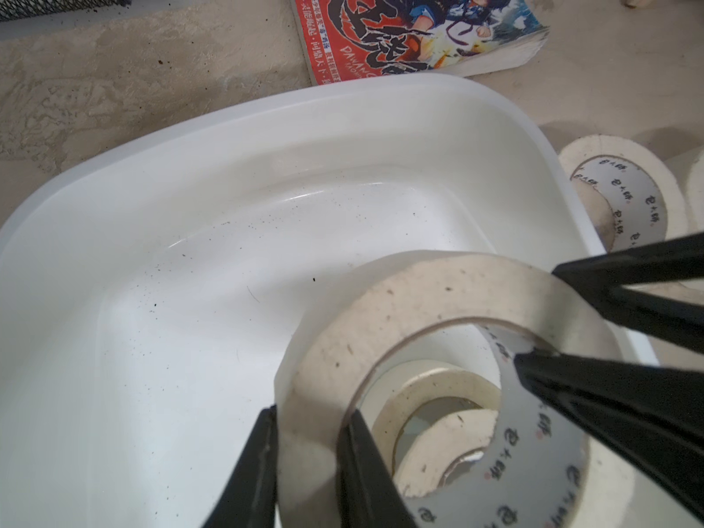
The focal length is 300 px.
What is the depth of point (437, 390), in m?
0.191
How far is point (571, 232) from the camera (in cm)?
16.7
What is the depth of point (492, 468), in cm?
11.8
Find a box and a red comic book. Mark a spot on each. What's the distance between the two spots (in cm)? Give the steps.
Box: at (177, 137), depth ≈ 15.7 cm
Red comic book: at (406, 41), depth ≈ 25.3 cm
Gap in the image plane ≈ 18.9 cm
Depth gap = 25.3 − 15.7 = 9.6 cm
Total distance = √(gap in the image plane² + depth gap²) = √(18.9² + 9.6²) = 21.2 cm
